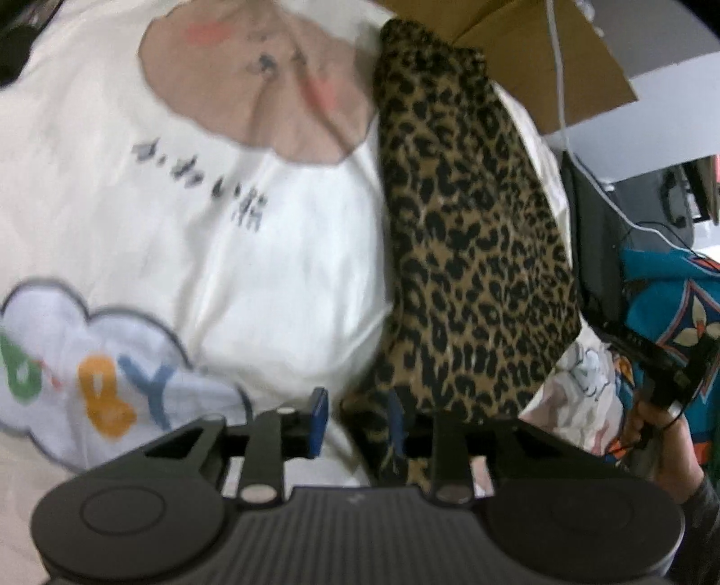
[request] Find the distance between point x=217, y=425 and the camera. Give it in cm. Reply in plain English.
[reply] Point x=217, y=425 is at a depth of 8.7 cm.
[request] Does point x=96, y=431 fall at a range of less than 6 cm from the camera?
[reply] Nope
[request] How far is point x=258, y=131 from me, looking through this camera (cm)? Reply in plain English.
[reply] The depth of point x=258, y=131 is 16.3 cm.
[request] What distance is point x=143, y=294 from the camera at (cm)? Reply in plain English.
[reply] Point x=143, y=294 has a depth from the camera of 12.7 cm.
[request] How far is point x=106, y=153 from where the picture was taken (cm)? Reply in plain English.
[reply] Along the camera's viewing axis, point x=106, y=153 is 11.8 cm out.
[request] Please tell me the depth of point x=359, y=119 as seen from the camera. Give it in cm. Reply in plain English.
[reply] The camera is separated from point x=359, y=119 by 20.1 cm.
